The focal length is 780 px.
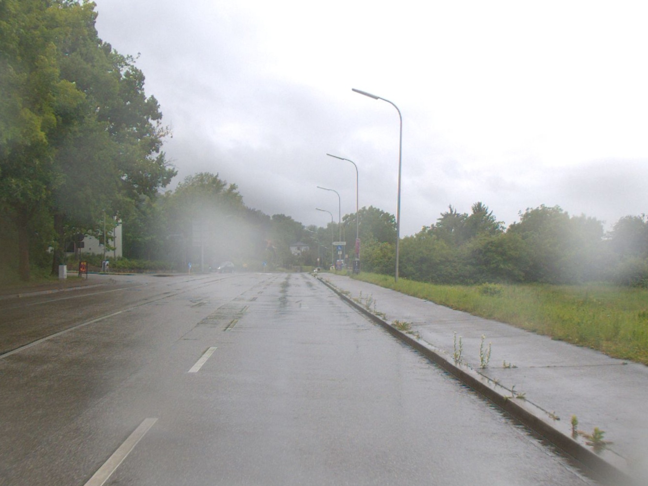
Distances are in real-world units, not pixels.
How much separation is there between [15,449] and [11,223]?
4579cm

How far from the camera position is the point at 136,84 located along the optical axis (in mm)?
54502

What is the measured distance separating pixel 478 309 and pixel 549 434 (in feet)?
40.7

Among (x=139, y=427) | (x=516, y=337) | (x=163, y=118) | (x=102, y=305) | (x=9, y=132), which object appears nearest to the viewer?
(x=139, y=427)

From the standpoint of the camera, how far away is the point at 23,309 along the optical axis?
2183cm

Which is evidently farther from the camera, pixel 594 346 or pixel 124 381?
pixel 594 346

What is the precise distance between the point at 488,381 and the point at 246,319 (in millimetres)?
9655

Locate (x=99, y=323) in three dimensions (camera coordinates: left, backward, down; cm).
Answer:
(501, -1738, 172)

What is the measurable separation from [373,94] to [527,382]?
1141 inches

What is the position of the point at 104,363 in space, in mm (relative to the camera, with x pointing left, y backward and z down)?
(3085, -10896, 1614)

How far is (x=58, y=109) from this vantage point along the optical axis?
25836 mm

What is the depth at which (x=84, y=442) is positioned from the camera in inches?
248

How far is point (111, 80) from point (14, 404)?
3635 centimetres

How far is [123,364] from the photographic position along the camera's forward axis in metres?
11.1

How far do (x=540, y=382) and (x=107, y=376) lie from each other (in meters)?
5.25

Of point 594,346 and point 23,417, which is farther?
point 594,346

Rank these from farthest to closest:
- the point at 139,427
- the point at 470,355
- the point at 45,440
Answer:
the point at 470,355
the point at 139,427
the point at 45,440

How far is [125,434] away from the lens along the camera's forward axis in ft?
21.7

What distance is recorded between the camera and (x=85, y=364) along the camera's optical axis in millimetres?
10677

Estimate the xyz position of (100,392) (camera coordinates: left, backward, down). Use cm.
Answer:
(248, -865, 158)

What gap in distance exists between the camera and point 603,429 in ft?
20.5

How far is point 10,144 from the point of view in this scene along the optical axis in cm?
2213

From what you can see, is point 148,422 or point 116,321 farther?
point 116,321
